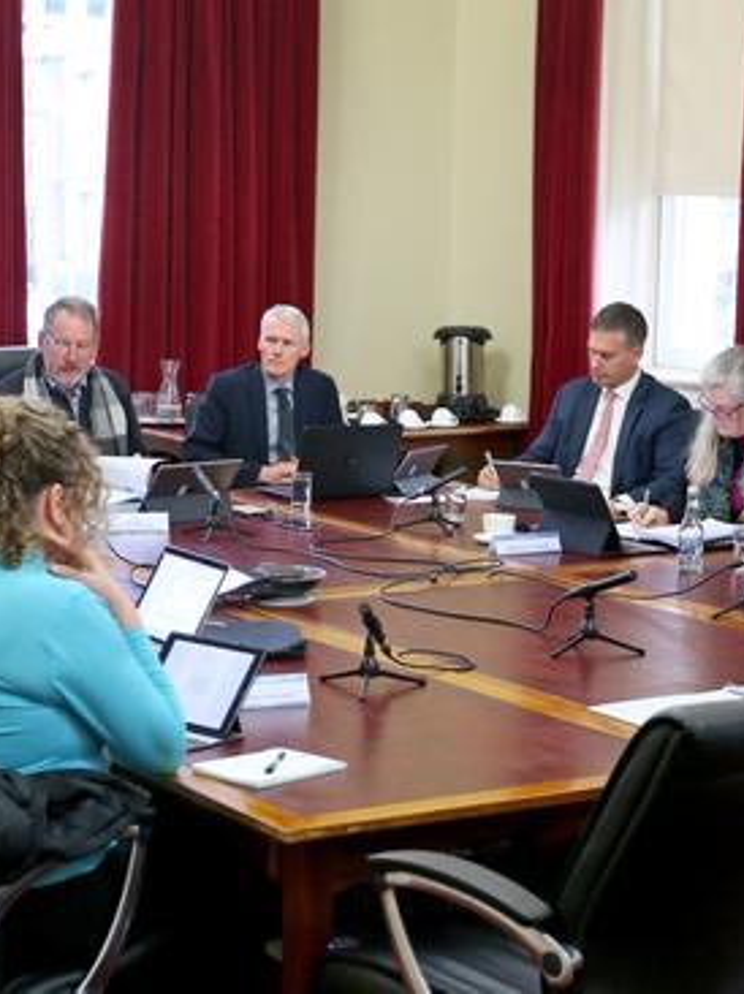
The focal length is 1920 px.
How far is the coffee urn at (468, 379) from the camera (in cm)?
807.0
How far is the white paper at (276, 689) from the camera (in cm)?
312.3
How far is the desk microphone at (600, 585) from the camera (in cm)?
361.5
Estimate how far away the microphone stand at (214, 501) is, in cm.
498.4
